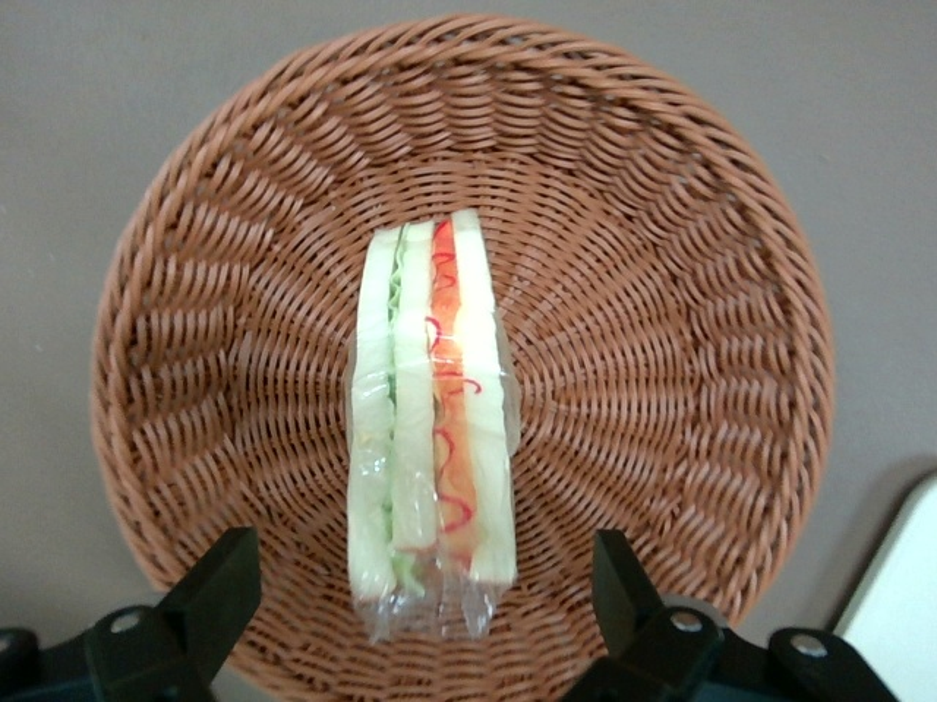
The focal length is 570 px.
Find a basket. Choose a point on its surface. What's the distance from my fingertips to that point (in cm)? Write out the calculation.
Where the fingertips would meet: pixel (430, 540), depth ≈ 16.3 cm
Basket: pixel (659, 293), depth ≈ 26.4 cm
Ahead = object depth - fingertip depth = 26.4 - 16.3 = 10.1 cm
Right of the fingertips ≈ 9.9 cm
Down from the fingertips ≈ -8.3 cm
Straight-line distance = √(ahead² + right² + down²) = √(10.1² + 9.9² + (-8.3)²) = 16.4 cm
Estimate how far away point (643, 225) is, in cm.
25.8
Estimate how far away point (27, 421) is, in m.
0.272
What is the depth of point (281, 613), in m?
0.251
